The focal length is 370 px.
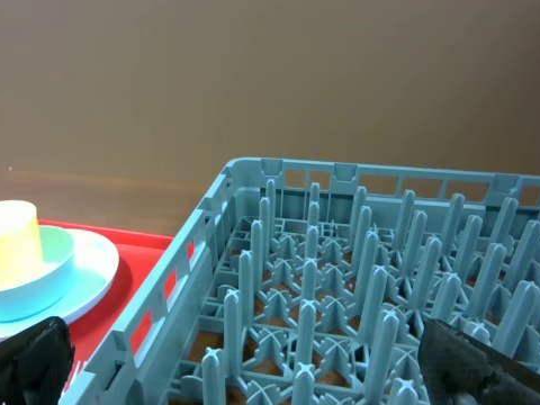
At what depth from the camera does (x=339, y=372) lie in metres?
0.29

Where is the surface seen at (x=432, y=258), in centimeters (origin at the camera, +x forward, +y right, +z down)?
(33.0, 14.2, 4.9)

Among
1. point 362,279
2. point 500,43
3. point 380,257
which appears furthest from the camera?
point 500,43

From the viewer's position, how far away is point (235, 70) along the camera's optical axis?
567mm

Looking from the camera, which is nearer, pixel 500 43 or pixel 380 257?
pixel 380 257

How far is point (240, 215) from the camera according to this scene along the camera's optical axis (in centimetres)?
49.0

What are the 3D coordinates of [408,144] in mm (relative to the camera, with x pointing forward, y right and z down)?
(581, 214, -90)

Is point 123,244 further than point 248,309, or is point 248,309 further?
point 123,244

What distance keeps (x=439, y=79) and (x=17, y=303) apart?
583mm

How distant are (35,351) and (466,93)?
0.60 m

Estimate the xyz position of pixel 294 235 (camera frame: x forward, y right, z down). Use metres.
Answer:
(0.462, 0.029, 0.042)

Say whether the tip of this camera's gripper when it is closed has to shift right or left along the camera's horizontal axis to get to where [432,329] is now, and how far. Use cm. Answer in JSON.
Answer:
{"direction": "right", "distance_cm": 4.7}

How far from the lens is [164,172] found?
0.66 metres

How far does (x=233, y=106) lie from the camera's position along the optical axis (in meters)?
0.59

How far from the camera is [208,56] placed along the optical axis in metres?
0.56

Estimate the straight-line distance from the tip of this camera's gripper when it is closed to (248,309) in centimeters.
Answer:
23.9

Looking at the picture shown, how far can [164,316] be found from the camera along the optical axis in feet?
0.87

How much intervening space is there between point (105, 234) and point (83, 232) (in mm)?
31

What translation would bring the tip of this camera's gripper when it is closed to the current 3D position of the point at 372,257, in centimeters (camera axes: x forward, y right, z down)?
(24.5, 10.0, 1.5)

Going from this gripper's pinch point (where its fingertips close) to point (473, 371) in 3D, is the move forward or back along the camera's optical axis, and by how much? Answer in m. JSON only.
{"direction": "back", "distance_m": 0.018}

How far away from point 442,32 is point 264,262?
398 mm

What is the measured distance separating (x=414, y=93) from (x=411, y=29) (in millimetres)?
88

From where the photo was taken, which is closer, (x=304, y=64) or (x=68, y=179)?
(x=304, y=64)

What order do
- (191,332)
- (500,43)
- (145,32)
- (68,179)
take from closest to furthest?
1. (191,332)
2. (500,43)
3. (145,32)
4. (68,179)

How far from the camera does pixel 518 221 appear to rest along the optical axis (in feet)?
1.52

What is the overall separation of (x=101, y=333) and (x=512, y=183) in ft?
1.61

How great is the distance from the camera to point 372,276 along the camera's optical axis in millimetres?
286
